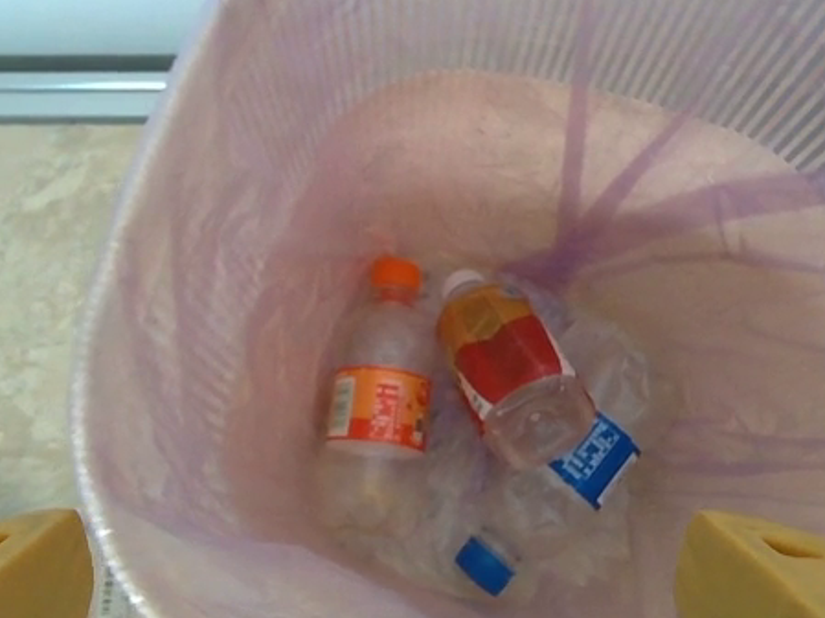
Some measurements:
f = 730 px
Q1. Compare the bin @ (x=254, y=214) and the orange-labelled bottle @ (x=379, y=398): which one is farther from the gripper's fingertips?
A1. orange-labelled bottle

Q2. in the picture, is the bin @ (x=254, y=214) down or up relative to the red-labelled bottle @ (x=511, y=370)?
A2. up

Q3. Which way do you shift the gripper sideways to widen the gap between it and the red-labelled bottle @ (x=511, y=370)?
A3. left

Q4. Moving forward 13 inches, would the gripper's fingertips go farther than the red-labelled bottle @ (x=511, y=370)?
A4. Yes

